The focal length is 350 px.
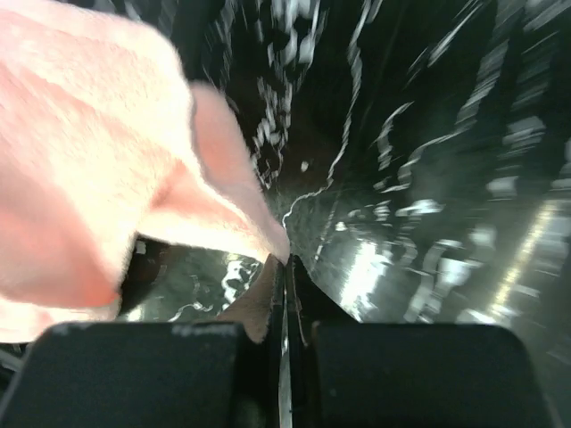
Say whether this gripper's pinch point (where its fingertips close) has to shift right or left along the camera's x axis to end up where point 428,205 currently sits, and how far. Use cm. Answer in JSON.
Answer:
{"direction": "right", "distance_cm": 9.1}

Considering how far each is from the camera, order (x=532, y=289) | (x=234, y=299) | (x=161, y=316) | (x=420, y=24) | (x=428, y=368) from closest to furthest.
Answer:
1. (x=428, y=368)
2. (x=420, y=24)
3. (x=532, y=289)
4. (x=234, y=299)
5. (x=161, y=316)

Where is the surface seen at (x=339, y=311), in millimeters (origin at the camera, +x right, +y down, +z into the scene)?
(12, 23, 86)

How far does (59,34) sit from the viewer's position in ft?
0.56

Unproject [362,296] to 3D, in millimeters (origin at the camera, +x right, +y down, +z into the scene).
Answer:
(53, 56, 250)

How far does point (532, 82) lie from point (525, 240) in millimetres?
92

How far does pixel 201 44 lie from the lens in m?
0.23

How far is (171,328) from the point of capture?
3.5 centimetres

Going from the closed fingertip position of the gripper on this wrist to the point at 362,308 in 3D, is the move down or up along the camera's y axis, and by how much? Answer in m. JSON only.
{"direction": "down", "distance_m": 0.047}

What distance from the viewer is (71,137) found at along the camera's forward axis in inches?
8.28

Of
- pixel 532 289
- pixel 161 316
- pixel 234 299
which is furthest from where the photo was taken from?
pixel 161 316

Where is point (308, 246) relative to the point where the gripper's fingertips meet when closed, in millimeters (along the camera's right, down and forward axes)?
(15, 1, 102)

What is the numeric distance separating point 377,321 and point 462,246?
0.08 meters

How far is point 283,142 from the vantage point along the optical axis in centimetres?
23.6

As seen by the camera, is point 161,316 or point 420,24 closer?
point 420,24

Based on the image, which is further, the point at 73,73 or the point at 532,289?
the point at 532,289

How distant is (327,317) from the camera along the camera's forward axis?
0.08m

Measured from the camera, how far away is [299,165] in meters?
0.24

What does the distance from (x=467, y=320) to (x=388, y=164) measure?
120 millimetres

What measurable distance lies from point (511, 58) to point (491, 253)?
0.12 m

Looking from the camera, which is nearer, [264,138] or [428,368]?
[428,368]

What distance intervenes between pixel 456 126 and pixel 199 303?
0.757 ft

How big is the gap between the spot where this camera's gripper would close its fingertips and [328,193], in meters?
0.10

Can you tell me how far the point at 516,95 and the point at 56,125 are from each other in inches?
10.49

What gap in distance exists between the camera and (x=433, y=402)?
0.03 metres

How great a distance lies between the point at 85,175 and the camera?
230mm

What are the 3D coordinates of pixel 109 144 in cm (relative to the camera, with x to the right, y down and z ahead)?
(-10.8, -4.4, 20.9)
